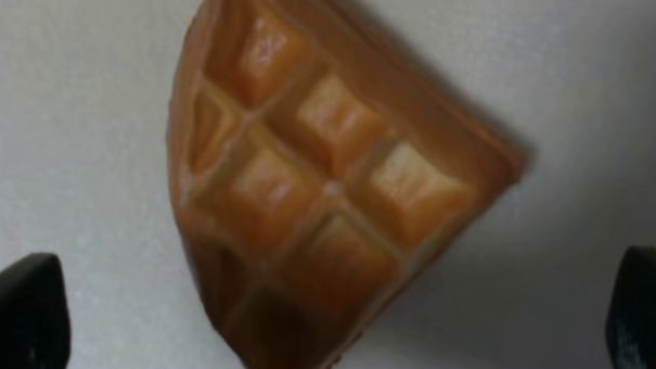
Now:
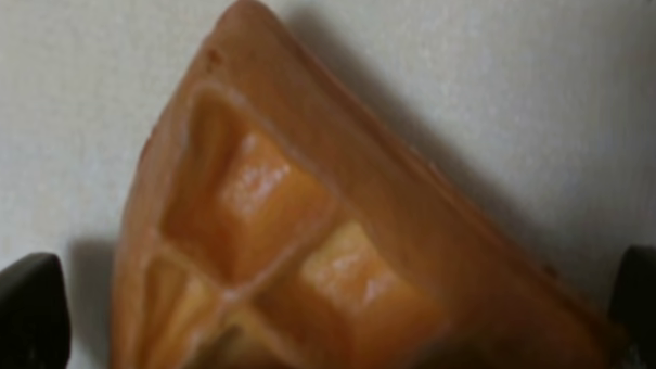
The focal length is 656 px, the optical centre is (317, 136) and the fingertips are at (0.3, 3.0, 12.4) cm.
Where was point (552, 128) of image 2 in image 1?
[474, 22]
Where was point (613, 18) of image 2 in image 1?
out of view
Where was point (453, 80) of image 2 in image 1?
out of view
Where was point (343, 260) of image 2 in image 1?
[325, 104]
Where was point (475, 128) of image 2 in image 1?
[419, 24]
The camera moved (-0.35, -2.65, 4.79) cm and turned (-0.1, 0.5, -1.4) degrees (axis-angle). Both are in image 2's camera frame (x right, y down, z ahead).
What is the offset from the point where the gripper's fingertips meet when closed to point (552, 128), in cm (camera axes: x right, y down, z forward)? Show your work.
Same point in image 1: (474, 22)
Lens distortion: small
Without the rotation = (474, 22) rotated by (0.1, -0.5, 1.4) degrees = (471, 25)
Parallax in y = 25 - 128 = -103 px
Pixels from centre = 25 - 136 = -111 px
Depth = (focal length * move down - pixels from centre * move ahead) / parallax = (656 * (-2.65) - (-111) * 4.79) / (-103) = (-1738.4 - (-531.69)) / (-103) = -1206.71 / (-103) = 11.7 cm
Right of the camera = (x - centre x) * depth / focal length = (552 - 317) * 11.7 / 656 = 4.2 cm
Down from the camera = (y - centre y) * depth / focal length = (128 - 136) * 11.7 / 656 = -0.1 cm
Offset = (right, down, depth) - fingertips = (4.2, -0.1, 11.7) - (0.3, 3.0, 12.4) = (3.9, -3.1, -0.7) cm
Is that point where the fingertips would close? no
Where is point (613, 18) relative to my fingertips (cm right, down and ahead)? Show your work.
Same point in image 1: out of view, so can't triangulate
Depth: about 11.4 cm
Right of the camera = (x - centre x) * depth / focal length = (613 - 317) * 11.4 / 656 = 5.1 cm
Down from the camera = (y - centre y) * depth / focal length = (18 - 136) * 11.4 / 656 = -2.1 cm
Offset = (right, down, depth) - fingertips = (5.1, -2.1, 11.4) - (0.3, 3.0, 12.4) = (4.8, -5.1, -1.0) cm
Is that point where the fingertips would close? no
